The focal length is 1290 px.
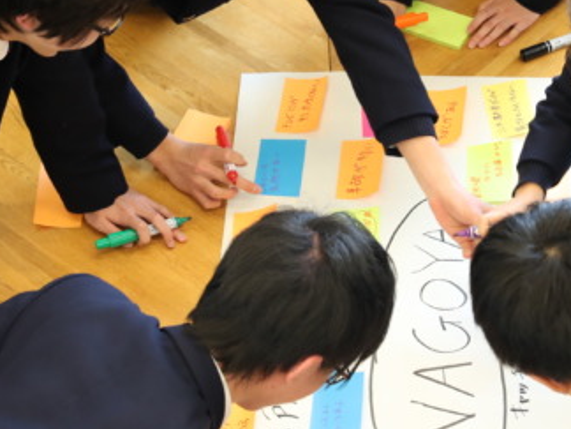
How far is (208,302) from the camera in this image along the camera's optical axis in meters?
1.38

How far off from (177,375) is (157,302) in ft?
1.25

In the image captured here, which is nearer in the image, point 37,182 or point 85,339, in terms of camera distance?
point 85,339

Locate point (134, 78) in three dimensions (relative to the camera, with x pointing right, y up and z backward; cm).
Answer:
(-23, 21, -200)

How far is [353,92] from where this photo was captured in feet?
6.44

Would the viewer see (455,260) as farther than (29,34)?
Yes

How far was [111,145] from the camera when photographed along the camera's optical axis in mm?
1834

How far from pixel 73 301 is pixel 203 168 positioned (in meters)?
0.44

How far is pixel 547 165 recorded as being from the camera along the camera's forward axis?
1.75 meters

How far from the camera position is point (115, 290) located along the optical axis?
1.50 metres

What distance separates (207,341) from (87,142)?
19.2 inches

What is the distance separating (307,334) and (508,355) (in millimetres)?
213

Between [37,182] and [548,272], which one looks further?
[37,182]

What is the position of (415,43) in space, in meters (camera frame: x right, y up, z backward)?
(0.20, 0.27, -2.03)

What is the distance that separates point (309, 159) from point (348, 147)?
0.20 ft

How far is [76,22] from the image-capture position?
4.64 feet

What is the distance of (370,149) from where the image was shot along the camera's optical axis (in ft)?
6.19

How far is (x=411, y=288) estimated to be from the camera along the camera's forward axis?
1729mm

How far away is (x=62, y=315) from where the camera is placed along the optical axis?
144 cm

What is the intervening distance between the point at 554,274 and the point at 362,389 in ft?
1.30

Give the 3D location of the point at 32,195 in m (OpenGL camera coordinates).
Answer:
(-0.36, 0.03, -1.87)
